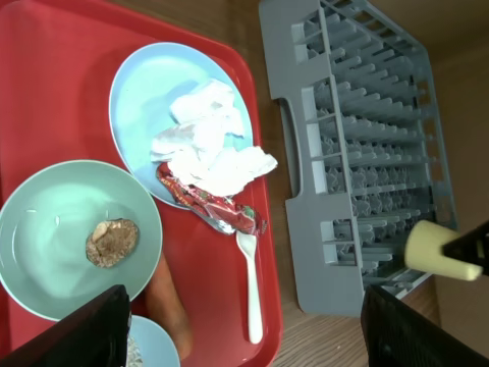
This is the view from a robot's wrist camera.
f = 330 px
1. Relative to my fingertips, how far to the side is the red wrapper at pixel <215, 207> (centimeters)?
left 3.6
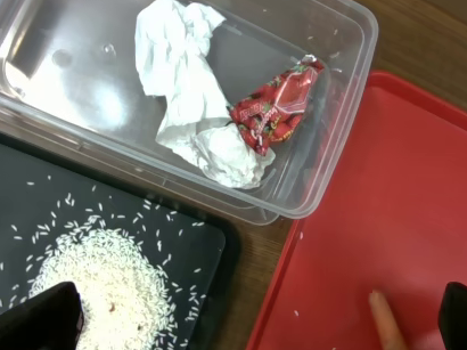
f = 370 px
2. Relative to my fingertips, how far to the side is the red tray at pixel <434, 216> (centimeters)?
right 19.2
